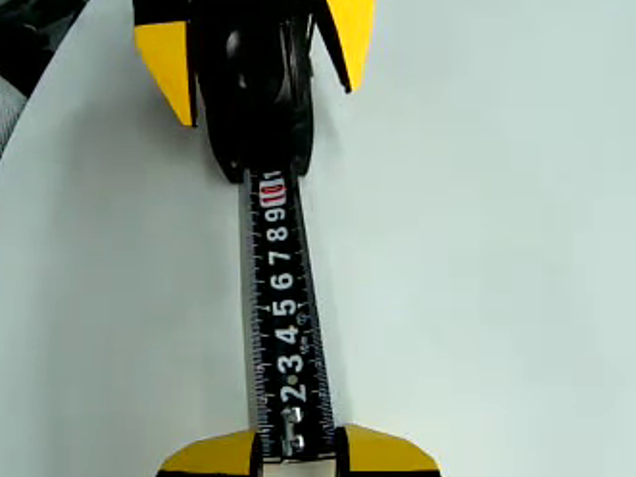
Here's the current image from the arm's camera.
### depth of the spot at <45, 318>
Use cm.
14.7 centimetres.

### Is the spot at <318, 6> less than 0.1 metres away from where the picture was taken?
Nope.

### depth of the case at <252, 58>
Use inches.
5.5 inches.

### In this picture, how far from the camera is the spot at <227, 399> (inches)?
5.2 inches.

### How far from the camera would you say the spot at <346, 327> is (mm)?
144 millimetres.

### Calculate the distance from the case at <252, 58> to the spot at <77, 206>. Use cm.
11.3 centimetres.

